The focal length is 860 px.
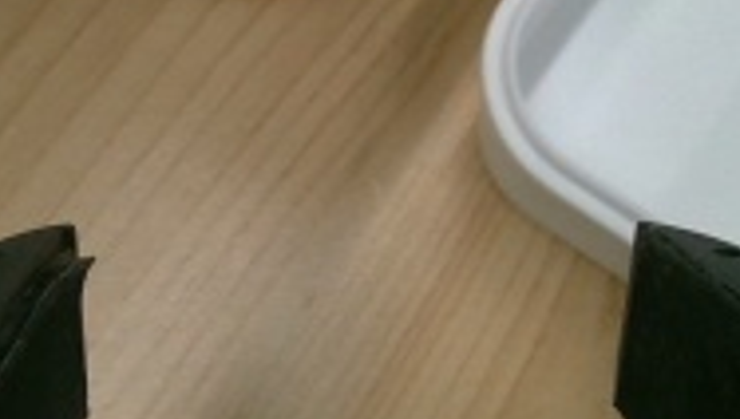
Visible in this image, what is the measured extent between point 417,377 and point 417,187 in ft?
0.123

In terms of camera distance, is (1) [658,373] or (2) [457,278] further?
(2) [457,278]

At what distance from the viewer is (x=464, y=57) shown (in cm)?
18.4

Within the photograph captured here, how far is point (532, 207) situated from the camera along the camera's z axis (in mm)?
165

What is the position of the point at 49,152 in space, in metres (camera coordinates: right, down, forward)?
(-0.065, -0.012, 0.169)

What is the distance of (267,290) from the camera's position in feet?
0.541

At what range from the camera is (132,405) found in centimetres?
15.6

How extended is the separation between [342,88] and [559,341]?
0.066m

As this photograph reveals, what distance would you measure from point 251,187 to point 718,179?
0.094m

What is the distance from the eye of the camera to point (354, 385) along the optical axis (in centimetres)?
16.1

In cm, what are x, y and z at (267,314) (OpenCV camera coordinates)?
(-2.0, 2.0, 16.3)

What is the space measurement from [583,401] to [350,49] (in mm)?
84

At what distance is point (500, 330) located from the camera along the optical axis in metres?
0.167

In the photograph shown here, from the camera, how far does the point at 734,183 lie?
181 millimetres

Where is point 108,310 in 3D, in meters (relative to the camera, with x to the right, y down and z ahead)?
(-0.050, 0.019, 0.160)

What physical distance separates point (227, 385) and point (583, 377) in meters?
0.067

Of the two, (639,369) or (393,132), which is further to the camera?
(393,132)

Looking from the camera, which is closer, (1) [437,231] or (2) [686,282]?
(2) [686,282]

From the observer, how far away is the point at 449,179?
0.175 metres

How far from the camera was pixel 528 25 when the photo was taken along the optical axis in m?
0.157

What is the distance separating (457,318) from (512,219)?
0.023m
